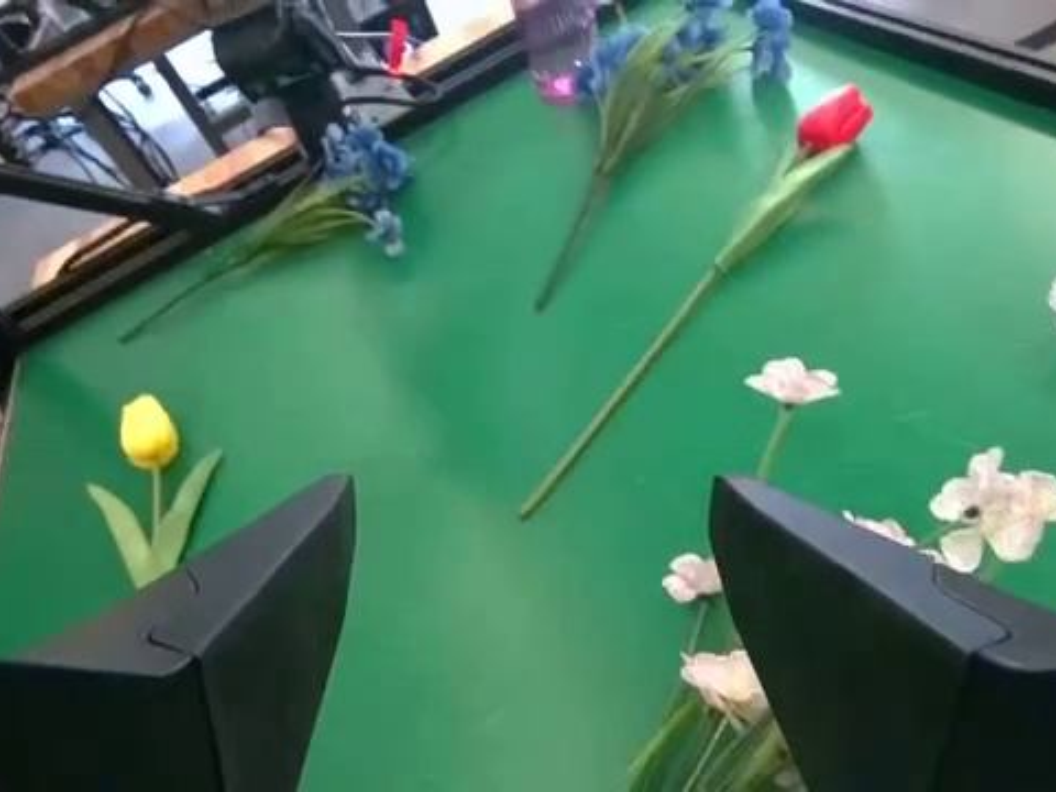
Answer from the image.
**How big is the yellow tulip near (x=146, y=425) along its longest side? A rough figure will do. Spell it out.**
Five centimetres

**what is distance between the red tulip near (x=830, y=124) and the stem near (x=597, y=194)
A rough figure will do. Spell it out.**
Fifteen centimetres

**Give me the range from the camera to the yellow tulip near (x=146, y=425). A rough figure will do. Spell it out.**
Forty-six centimetres

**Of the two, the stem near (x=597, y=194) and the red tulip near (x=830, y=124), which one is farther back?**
The stem

